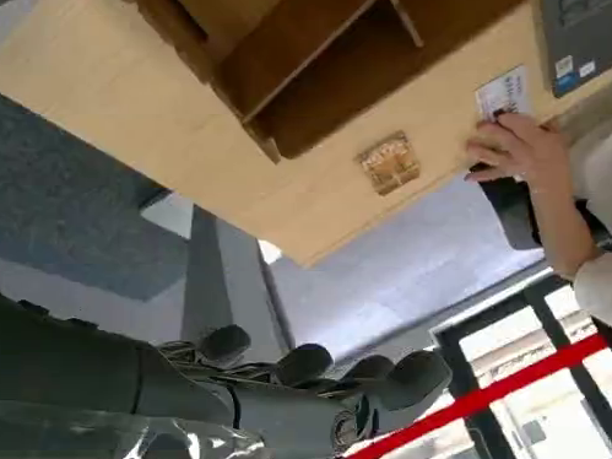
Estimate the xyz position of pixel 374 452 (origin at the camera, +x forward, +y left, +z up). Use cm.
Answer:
(154.1, -20.1, -65.2)

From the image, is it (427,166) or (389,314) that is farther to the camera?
(389,314)

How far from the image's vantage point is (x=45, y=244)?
169.0 centimetres

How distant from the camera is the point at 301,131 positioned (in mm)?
298

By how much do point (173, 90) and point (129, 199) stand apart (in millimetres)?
1301

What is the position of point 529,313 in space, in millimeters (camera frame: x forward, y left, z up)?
(3606, -1524, -575)

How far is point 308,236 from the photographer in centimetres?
65.6

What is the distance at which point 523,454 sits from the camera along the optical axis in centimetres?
327.5

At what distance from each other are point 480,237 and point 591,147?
6.364 feet

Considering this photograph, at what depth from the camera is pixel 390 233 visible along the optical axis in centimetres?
241.6

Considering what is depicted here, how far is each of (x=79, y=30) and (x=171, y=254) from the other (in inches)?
65.78

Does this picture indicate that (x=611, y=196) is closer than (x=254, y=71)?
No

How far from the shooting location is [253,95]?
28.8cm

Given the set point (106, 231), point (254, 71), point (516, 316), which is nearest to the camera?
point (254, 71)

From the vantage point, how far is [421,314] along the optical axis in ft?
11.519

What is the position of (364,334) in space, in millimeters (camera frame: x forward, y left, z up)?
(3457, -384, -685)

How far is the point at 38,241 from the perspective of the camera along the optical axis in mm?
1664

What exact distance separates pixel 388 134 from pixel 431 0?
268 mm

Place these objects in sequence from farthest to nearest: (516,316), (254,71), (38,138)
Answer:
1. (516,316)
2. (38,138)
3. (254,71)

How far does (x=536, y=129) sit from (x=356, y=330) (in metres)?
2.851

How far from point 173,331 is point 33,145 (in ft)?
4.541

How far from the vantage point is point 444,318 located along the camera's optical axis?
360.8 centimetres

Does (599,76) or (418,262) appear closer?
(599,76)
